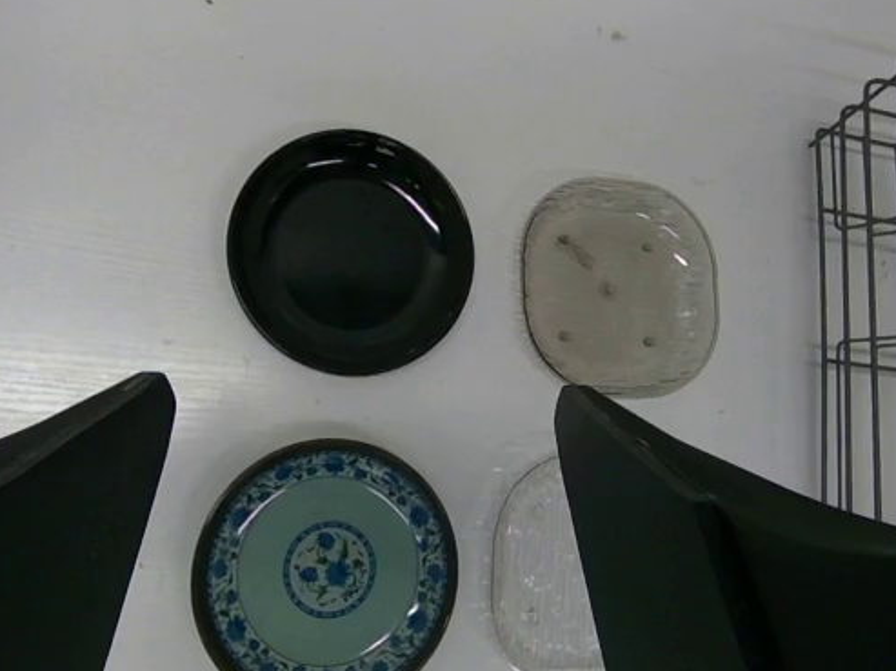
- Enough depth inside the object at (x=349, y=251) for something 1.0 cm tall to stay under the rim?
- yes
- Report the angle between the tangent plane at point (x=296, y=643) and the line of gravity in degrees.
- 87°
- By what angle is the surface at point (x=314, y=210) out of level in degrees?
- 3°
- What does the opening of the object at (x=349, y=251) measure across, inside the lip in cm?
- 13.4 cm
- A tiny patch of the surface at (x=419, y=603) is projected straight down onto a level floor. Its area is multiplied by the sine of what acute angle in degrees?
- 70°
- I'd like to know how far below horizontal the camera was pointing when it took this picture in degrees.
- 71°
